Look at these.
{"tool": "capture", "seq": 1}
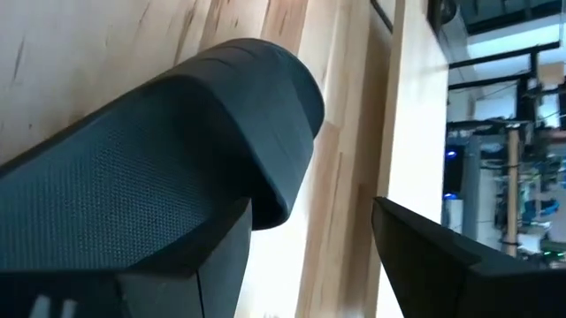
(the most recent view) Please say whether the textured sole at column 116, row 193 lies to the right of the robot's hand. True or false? False.
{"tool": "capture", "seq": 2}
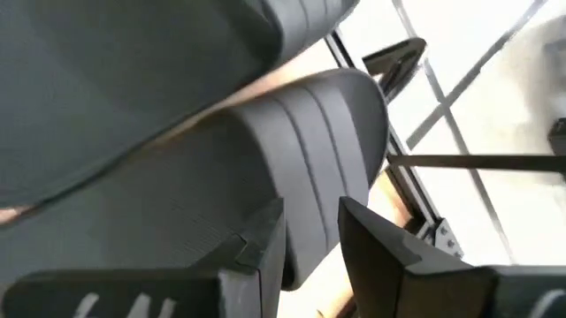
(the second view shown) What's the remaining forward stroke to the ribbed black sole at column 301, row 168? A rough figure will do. 63mm.
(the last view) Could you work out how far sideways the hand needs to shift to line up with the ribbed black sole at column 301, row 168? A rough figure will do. 3mm to the left.
